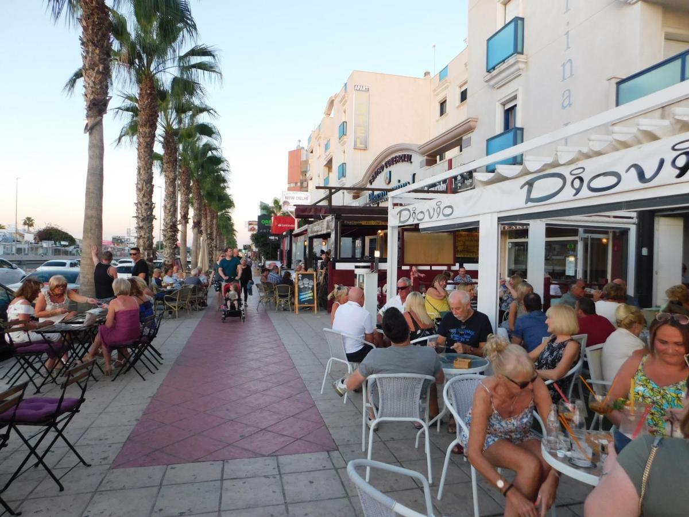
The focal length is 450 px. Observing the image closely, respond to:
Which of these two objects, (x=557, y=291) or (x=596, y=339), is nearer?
(x=596, y=339)

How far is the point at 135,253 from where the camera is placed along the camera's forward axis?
29.8 ft

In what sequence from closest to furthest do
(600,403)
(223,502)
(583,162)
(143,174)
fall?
(600,403), (223,502), (583,162), (143,174)

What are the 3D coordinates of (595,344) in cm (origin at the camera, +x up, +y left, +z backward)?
(-85, -247, -441)

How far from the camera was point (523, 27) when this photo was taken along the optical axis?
1166 centimetres

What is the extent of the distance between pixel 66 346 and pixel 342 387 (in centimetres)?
377

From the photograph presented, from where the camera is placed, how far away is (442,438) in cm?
405

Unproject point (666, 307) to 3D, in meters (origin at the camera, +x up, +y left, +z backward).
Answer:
(-0.52, -3.43, -4.77)

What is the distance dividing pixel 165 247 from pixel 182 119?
5.26m

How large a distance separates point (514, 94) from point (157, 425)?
11680 mm

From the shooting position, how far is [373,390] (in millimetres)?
3805

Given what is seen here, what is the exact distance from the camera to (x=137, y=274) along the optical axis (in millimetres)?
9070

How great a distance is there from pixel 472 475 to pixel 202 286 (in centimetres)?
1210

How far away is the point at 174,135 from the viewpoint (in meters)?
18.4

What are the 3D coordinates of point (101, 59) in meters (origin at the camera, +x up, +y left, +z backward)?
(4.01, 4.89, -9.02)

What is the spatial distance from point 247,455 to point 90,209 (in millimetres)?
7063

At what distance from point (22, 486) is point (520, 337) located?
14.3 ft

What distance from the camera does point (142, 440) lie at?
12.8ft

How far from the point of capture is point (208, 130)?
21.4m

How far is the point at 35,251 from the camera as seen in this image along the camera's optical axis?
4825 centimetres

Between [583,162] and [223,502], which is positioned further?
[583,162]

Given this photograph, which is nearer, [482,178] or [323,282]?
[482,178]

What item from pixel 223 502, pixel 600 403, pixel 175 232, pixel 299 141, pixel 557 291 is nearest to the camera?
pixel 600 403
